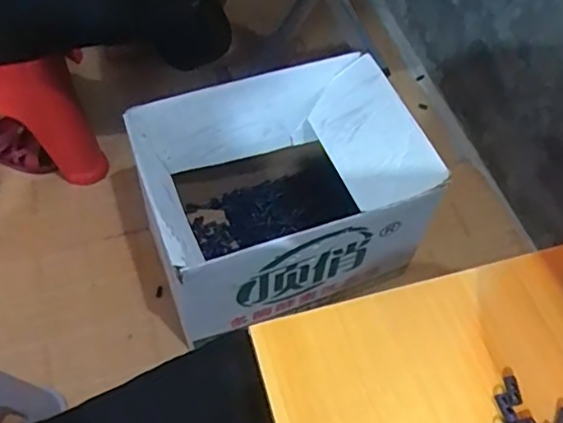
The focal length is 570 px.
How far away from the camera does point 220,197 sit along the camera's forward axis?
1.08 meters

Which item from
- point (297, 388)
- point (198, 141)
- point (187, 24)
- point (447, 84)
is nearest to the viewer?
point (297, 388)

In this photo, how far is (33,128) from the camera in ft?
3.29

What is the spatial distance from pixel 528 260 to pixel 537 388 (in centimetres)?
9.8

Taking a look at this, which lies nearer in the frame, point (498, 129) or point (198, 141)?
point (198, 141)

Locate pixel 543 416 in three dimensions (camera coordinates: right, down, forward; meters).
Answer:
(0.170, 0.132, 0.372)

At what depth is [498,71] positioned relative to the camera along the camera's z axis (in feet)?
3.37

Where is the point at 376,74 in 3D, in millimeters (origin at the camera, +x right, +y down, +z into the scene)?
(144, -209, 880)

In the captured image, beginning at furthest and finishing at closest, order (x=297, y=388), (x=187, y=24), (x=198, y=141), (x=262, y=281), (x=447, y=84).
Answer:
(x=447, y=84), (x=187, y=24), (x=198, y=141), (x=262, y=281), (x=297, y=388)

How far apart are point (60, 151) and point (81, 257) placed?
209 millimetres

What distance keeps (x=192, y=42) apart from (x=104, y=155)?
288 millimetres

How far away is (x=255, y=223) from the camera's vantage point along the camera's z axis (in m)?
1.02

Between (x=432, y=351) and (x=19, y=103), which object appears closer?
(x=432, y=351)

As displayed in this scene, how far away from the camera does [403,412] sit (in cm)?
37.6

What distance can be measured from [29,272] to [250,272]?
0.47 m

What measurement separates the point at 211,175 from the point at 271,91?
0.23 metres

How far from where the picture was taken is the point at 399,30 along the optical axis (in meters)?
1.34

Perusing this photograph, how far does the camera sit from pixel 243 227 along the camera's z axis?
1019mm

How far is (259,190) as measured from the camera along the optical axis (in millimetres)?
1082

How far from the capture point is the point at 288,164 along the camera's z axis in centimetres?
108.9

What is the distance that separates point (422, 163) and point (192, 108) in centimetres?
35.1

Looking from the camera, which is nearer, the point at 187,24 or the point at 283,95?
the point at 283,95

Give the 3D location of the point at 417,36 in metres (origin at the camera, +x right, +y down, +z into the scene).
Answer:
(0.301, -0.388, 1.285)
